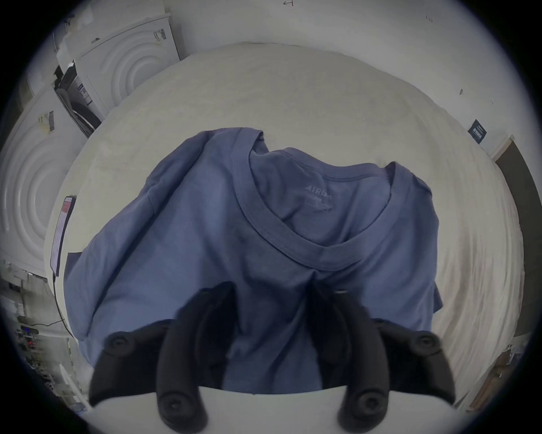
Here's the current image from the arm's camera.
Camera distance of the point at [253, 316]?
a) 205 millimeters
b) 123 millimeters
b
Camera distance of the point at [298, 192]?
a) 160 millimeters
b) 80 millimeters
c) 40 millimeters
a
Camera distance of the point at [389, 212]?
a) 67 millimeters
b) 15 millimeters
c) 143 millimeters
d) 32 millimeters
c
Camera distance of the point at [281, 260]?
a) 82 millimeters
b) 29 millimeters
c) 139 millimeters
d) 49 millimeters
c
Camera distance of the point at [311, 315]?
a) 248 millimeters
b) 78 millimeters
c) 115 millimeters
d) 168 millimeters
c
